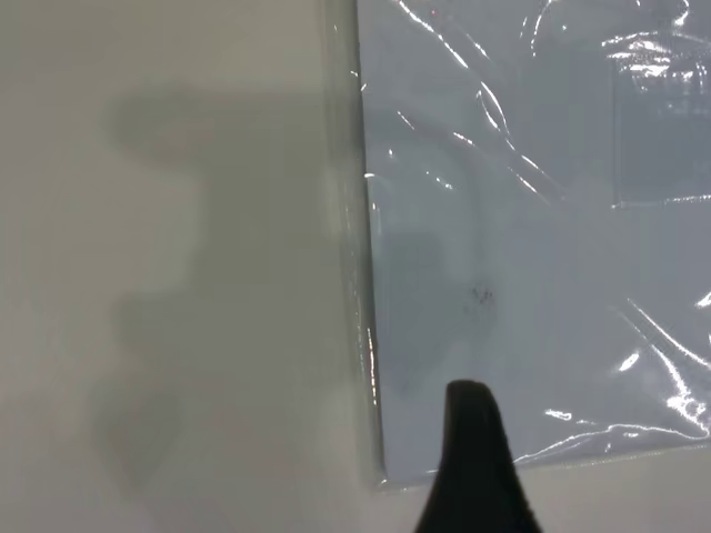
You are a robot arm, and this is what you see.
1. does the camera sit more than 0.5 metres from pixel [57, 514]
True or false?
false
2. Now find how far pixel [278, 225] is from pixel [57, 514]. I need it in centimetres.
Estimated: 14.9 centimetres.
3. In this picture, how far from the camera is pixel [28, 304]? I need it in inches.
10.6 inches, roughly.
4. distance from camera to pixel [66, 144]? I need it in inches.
10.5 inches from the camera.
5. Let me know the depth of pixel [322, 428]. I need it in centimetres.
It's roughly 29.5 centimetres from the lens.
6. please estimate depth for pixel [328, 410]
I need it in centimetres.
It's about 29.4 centimetres away.
